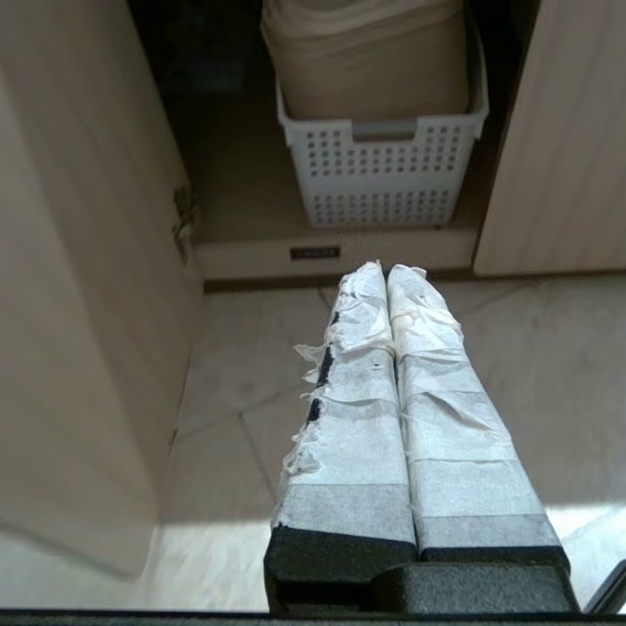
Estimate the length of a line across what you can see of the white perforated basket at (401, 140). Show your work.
Physical span ≈ 24.3 cm
Edges: (296, 168), (484, 120)
Apparent span = √((484 − 296)² + (168 − 120)²) = 194 px
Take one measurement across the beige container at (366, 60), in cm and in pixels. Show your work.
Physical span ≈ 23.4 cm
Edges: (273, 60), (465, 60)
Apparent span = 465 − 273 = 192 px
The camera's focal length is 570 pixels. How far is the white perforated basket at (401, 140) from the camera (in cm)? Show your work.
Depth = focal length × physical span / apparent span = 570 × 24.3 / 194 = 71.4 cm
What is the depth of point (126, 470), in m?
0.583
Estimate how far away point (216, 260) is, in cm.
81.0
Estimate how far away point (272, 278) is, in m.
0.883
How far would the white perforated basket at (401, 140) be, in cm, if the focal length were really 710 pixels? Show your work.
Depth = focal length × physical span / apparent span = 710 × 24.3 / 194 = 88.9 cm
